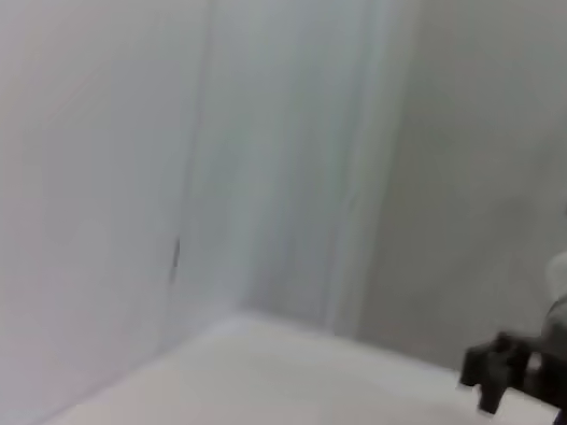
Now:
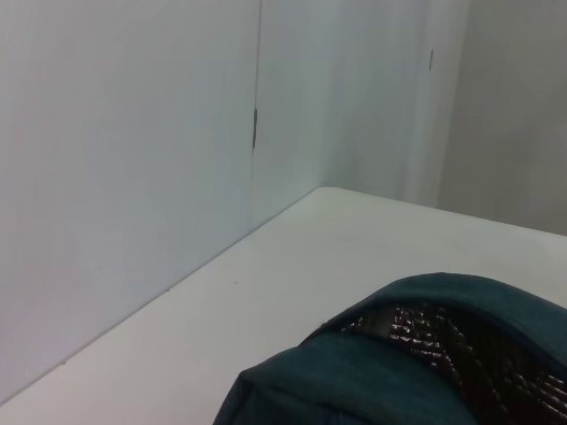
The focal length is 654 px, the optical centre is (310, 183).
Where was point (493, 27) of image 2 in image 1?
[412, 171]
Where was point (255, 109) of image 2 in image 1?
[178, 238]
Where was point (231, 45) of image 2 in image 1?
[161, 181]
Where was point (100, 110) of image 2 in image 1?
[28, 237]
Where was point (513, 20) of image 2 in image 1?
[431, 167]
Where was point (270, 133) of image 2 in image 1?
[190, 261]
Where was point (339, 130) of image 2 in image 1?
[259, 260]
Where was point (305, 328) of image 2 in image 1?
out of view
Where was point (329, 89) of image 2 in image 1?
[252, 222]
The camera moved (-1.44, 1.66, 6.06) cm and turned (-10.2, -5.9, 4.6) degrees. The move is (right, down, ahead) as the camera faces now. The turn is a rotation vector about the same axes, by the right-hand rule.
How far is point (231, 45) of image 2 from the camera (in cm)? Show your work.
In image 1: (161, 181)
Lens distortion: small
With the camera's turn undone = (161, 181) rotated by (10.2, 5.9, -4.6) degrees = (225, 74)
Disparity in y = 74 − 45 = 29 px
Pixels from centre = 74 − 183 = -109 px
Depth = (focal length × move down − pixels from centre × move ahead) ÷ disparity = (654 × 1.66 − (-109) × 6.06) ÷ 29 = (1085.64 − (-660.54)) ÷ 29 = 1746.18 ÷ 29 = 60.2 cm
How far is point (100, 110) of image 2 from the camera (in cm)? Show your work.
In image 1: (28, 237)
Lens distortion: small
With the camera's turn undone = (28, 237) rotated by (10.2, 5.9, -4.6) degrees = (106, 139)
Disparity in y = 139 − 110 = 29 px
Pixels from centre = 139 − 183 = -44 px
Depth = (focal length × move down − pixels from centre × move ahead) ÷ disparity = (654 × 1.66 − (-44) × 6.06) ÷ 29 = (1085.64 − (-266.64)) ÷ 29 = 1352.28 ÷ 29 = 46.6 cm
